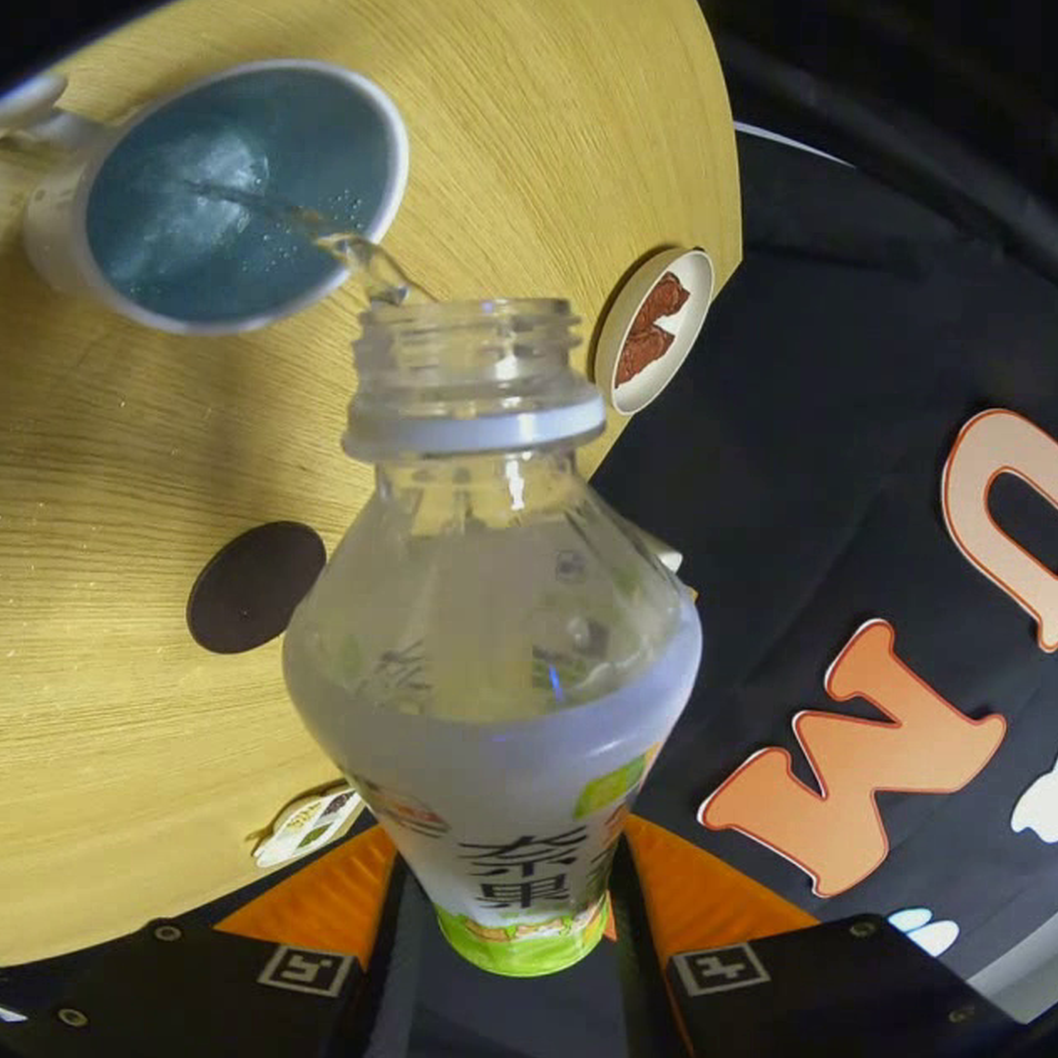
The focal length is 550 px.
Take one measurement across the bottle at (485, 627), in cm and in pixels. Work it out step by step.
Real size: about 5.8 cm
Opposite edges: (313, 585), (696, 679)
Apparent size = sqrt((696 - 313)^2 + (679 - 585)^2) = 394 px
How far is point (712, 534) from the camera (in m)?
0.65
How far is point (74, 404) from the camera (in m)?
0.17
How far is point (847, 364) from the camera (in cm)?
60.1
